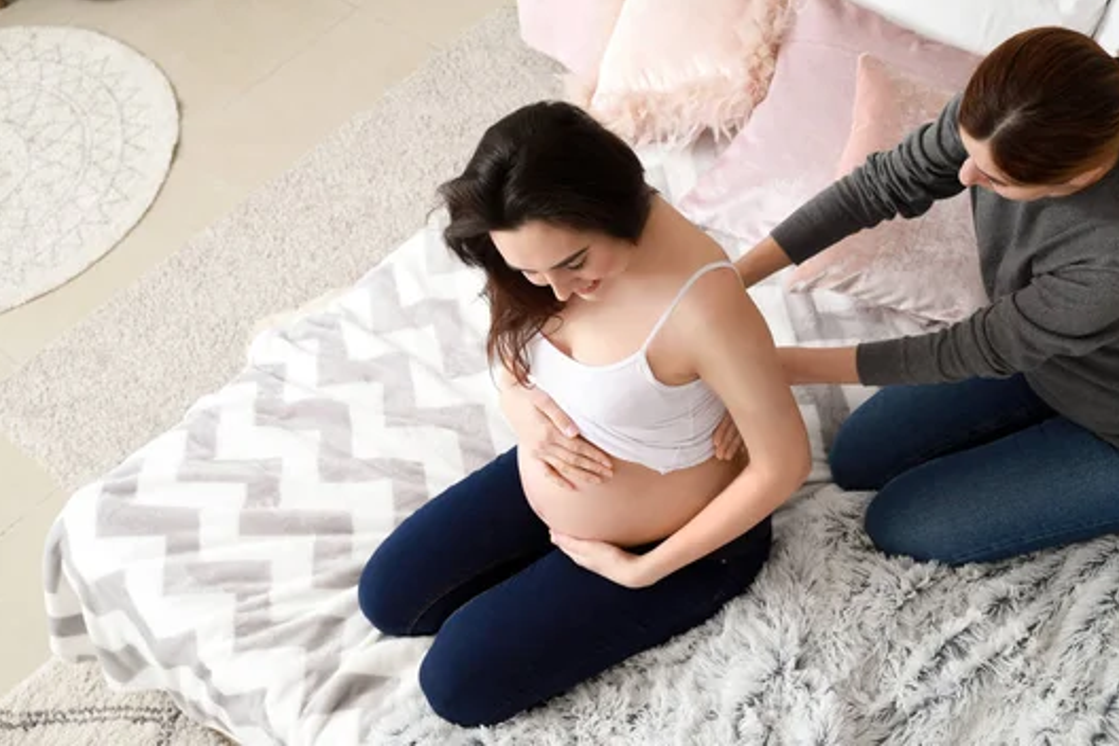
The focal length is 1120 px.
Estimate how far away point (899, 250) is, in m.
1.67
